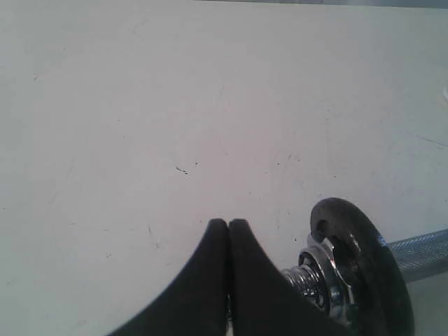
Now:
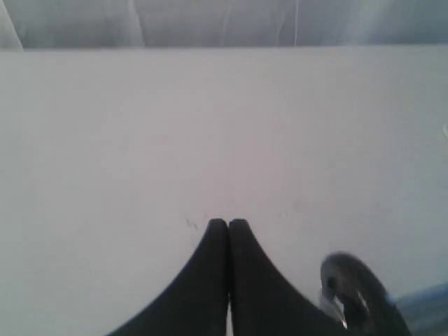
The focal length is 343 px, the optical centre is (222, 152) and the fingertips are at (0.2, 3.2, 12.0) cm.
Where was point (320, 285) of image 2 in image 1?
[309, 229]
